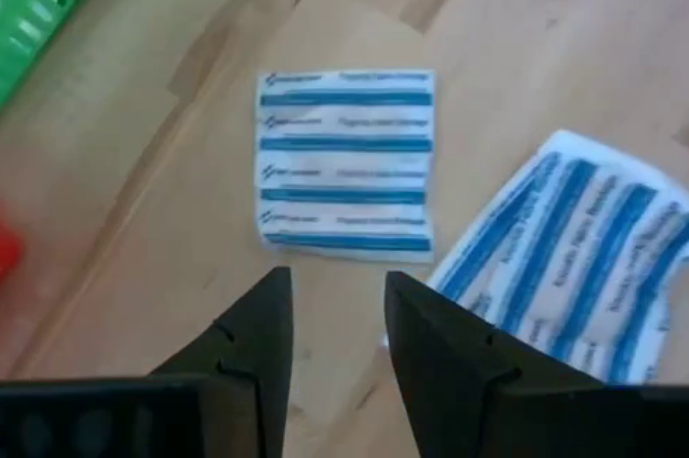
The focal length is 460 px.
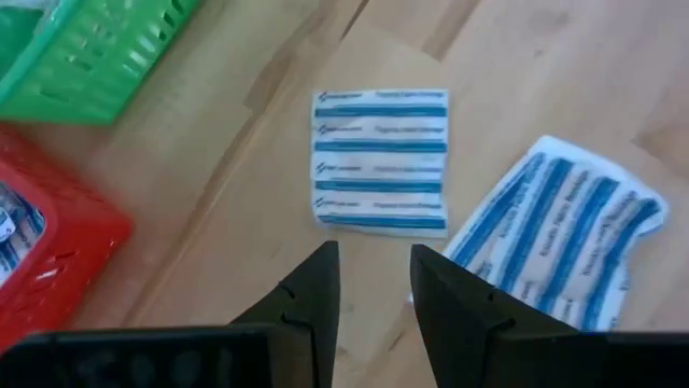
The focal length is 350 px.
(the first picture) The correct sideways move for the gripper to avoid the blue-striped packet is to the left.
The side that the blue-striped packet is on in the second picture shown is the right.
